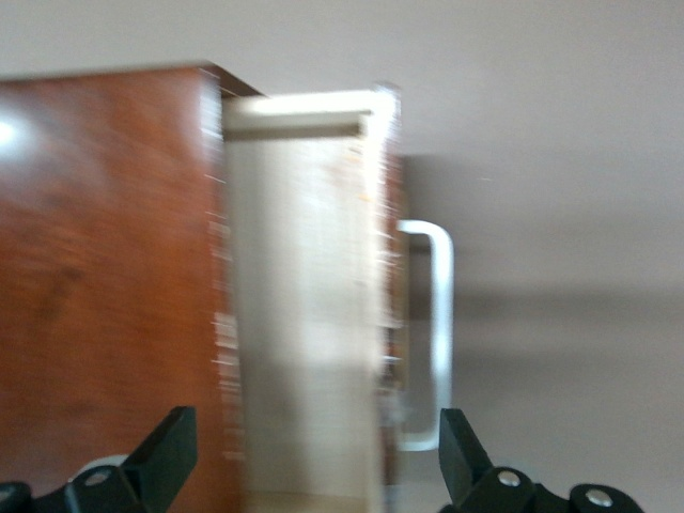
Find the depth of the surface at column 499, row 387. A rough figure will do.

about 17 inches

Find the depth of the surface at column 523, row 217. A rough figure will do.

about 16 inches

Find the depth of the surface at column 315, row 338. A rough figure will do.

about 11 inches

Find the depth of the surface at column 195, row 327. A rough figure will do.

about 10 inches

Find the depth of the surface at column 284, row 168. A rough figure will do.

about 11 inches

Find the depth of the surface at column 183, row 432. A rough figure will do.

about 6 inches

